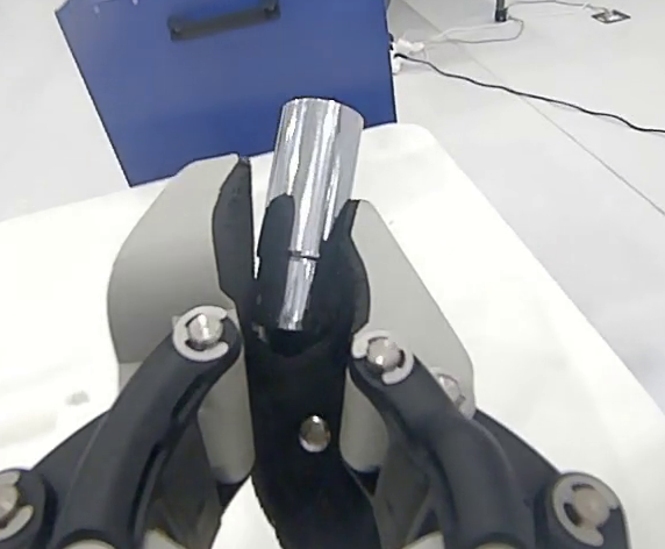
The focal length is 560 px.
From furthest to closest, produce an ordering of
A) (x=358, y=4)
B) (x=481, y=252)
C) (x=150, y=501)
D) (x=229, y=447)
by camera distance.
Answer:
(x=358, y=4)
(x=481, y=252)
(x=229, y=447)
(x=150, y=501)

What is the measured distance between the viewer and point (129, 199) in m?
0.686

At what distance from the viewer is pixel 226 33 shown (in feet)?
2.182

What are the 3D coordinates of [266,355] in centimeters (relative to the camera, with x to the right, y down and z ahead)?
(-1.3, 1.5, 10.9)

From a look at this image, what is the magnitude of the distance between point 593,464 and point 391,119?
1.785 ft

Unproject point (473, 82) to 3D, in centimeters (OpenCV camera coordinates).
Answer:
(54.5, -73.8, 210.3)

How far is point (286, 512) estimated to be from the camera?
11.4cm

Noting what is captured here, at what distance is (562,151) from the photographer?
5.524 ft

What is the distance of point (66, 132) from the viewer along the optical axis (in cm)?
227.1

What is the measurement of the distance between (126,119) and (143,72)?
73 millimetres

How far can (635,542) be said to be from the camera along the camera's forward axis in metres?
0.321

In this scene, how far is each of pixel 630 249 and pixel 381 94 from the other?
0.903 metres

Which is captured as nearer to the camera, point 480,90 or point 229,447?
point 229,447

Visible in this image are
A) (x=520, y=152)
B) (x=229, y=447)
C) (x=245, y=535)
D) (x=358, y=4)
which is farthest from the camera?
(x=520, y=152)

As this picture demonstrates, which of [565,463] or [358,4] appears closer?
[565,463]

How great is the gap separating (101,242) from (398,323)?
0.599m

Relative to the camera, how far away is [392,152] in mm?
670

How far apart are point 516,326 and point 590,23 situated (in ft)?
7.816

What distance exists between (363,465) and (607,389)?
1.166 ft

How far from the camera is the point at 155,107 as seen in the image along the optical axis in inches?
28.24

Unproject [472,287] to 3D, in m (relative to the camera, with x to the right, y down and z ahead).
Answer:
(0.119, 0.011, 0.485)

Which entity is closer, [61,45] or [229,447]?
[229,447]

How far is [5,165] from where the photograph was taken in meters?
2.126
